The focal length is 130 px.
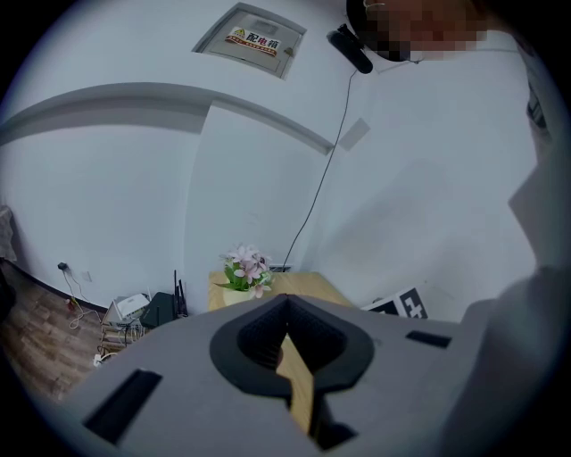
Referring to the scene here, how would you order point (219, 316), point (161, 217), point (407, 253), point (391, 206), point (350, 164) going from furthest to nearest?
point (350, 164)
point (161, 217)
point (391, 206)
point (407, 253)
point (219, 316)

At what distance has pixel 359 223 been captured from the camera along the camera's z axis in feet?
2.061

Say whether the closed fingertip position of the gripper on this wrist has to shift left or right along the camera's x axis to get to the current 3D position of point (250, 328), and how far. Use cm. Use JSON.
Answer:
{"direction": "left", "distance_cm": 2.8}

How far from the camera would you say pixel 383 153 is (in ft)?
1.721

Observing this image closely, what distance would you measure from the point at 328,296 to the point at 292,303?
0.606 meters

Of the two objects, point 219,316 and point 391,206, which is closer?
point 219,316

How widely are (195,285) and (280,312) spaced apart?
77.4 cm

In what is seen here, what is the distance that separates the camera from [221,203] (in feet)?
1.890

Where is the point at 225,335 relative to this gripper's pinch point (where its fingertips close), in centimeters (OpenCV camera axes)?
(-3.7, -0.2, -5.8)

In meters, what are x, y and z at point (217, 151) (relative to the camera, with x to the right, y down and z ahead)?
(-0.291, -0.329, 0.493)

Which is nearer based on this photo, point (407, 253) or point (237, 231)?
point (407, 253)

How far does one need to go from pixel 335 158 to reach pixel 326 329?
33.19 inches

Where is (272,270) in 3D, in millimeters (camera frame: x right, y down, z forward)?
(-81, 264, 821)

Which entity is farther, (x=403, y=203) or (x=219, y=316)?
(x=403, y=203)

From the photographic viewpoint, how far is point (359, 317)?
68 millimetres

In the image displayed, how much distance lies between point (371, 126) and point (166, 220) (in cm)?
119.9

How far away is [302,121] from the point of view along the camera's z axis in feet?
1.793

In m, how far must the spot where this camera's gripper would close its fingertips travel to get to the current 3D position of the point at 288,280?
0.562

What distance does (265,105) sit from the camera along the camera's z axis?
45.8cm

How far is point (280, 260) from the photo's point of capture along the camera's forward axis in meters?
0.826

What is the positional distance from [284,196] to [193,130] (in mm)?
567

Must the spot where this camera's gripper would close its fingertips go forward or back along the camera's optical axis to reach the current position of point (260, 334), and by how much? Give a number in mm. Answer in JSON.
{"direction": "back", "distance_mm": 40}

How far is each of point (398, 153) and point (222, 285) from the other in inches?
34.35

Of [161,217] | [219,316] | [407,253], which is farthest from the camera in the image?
[161,217]

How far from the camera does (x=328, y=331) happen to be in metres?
0.063

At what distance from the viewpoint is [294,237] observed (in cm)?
81.4

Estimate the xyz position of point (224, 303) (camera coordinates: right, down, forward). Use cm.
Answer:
(-19.4, 24.1, 37.3)
